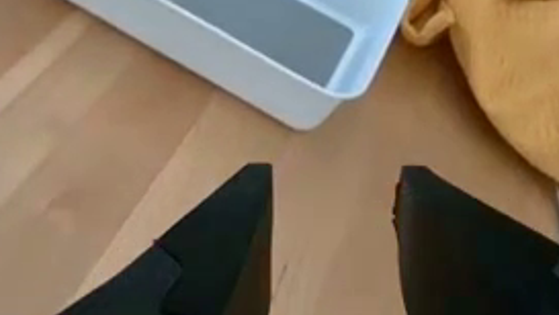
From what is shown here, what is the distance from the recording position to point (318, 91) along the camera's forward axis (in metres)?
0.322

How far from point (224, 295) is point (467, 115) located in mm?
377

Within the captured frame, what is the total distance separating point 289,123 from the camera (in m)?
0.358

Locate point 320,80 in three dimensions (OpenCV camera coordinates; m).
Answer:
(0.024, -0.045, 0.387)

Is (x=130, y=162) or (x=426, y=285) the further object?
(x=130, y=162)

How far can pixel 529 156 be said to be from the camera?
39.1cm

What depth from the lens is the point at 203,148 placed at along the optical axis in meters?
0.337

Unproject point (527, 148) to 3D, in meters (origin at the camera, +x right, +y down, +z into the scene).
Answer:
(0.142, -0.006, 0.390)

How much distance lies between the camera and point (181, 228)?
8.1 centimetres

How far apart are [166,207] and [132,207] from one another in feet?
0.053

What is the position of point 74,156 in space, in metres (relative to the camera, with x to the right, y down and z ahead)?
(-0.096, -0.001, 0.310)

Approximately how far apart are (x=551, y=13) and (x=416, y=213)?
15.24 inches

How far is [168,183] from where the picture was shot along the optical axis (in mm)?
318

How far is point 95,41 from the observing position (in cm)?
35.5

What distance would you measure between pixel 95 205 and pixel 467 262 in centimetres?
24.8

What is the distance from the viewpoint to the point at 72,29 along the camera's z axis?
355 millimetres

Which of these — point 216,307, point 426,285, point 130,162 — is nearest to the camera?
point 216,307

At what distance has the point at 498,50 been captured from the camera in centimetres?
40.3

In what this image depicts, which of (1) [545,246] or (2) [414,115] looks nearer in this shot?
(1) [545,246]

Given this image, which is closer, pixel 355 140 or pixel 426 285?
pixel 426 285

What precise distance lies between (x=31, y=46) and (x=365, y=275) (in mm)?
205

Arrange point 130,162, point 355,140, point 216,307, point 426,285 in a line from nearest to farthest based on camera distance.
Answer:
point 216,307 < point 426,285 < point 130,162 < point 355,140

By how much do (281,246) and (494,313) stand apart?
0.829 feet
